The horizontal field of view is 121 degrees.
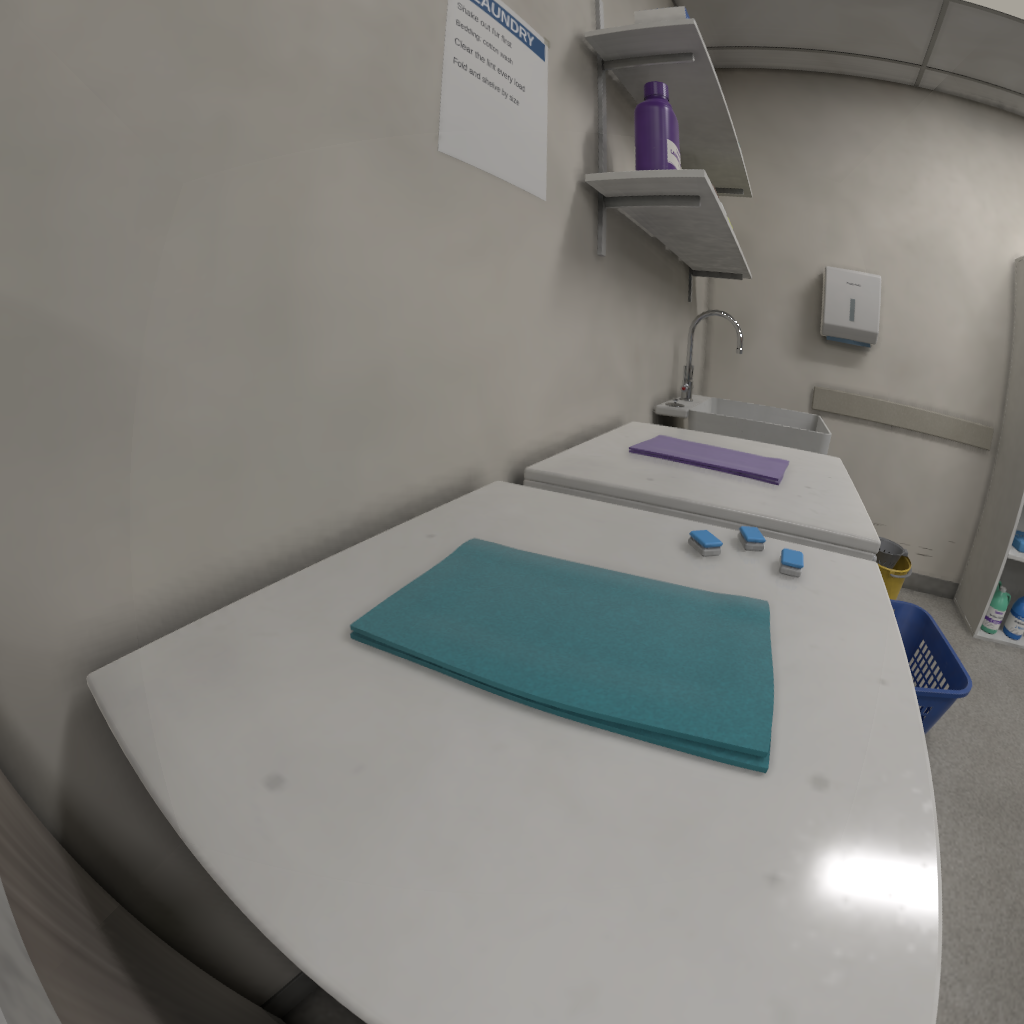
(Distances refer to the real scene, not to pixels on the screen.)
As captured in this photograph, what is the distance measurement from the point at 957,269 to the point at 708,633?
2629 mm

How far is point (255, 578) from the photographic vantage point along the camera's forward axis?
1.429ft

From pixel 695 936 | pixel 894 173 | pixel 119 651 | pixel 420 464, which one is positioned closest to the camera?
pixel 695 936

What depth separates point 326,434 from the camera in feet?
1.581

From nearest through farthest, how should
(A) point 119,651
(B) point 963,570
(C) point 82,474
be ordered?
1. (C) point 82,474
2. (A) point 119,651
3. (B) point 963,570

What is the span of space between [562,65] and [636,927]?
118.6 centimetres

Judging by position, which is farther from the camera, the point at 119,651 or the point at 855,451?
the point at 855,451

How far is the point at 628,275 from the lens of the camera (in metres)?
1.156

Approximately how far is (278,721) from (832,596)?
0.489 metres

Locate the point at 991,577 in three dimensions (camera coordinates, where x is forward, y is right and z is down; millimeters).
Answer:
(1481, 2257, 308)

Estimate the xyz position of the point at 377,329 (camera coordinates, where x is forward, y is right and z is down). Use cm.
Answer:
(50.8, -15.1, -20.6)

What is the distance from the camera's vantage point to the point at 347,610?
385mm

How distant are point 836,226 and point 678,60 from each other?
5.434 feet

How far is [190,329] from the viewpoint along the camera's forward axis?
0.323 metres

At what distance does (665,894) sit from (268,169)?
0.592m

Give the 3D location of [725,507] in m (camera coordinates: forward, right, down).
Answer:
(0.649, 0.304, -0.006)

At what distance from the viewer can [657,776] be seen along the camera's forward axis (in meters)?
0.232

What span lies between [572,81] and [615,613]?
1025mm

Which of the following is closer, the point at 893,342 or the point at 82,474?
the point at 82,474

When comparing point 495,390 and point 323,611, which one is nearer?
point 323,611

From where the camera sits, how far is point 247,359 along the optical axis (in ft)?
1.246

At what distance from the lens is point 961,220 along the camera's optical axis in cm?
133.3

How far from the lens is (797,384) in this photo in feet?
6.916
